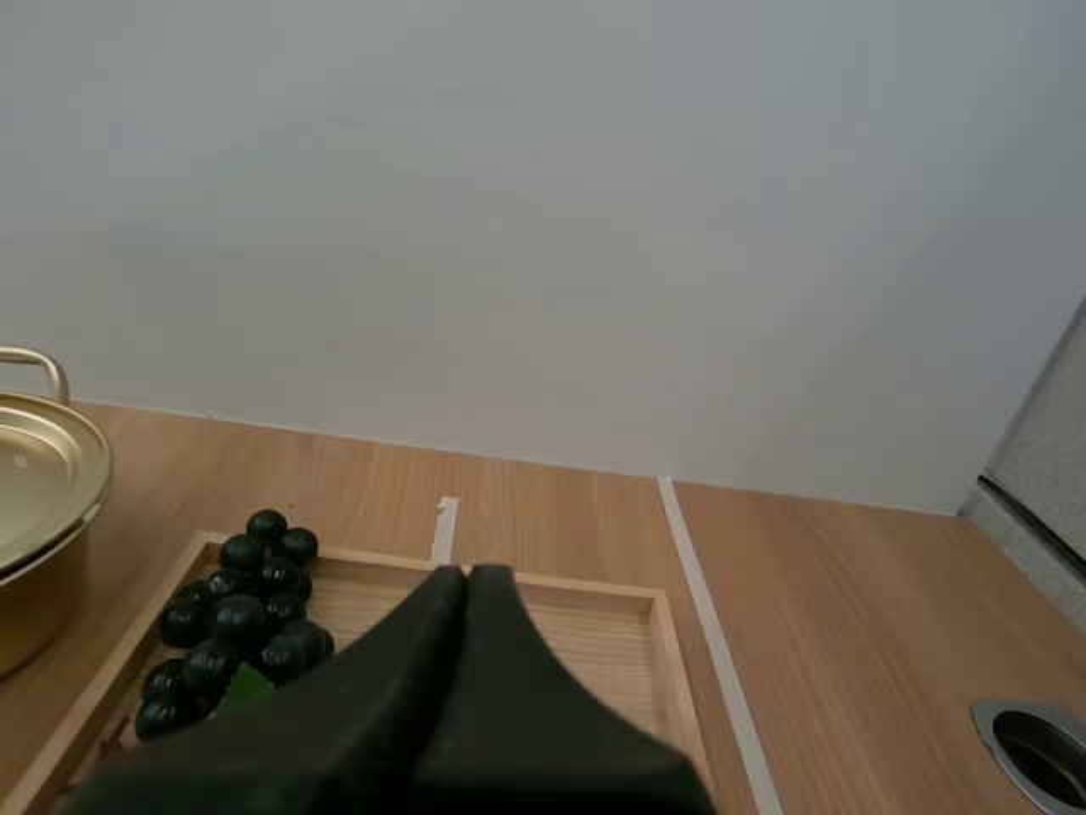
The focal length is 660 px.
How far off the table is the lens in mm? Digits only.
280
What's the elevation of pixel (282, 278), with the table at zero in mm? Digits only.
119
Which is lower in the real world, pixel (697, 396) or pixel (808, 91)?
pixel (697, 396)
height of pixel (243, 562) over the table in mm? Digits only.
44
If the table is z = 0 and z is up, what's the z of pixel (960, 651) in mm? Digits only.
0
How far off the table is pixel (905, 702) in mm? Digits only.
0
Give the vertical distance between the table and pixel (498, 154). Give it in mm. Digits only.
220
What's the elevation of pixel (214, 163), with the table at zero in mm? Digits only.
187
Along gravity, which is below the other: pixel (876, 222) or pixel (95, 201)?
pixel (95, 201)
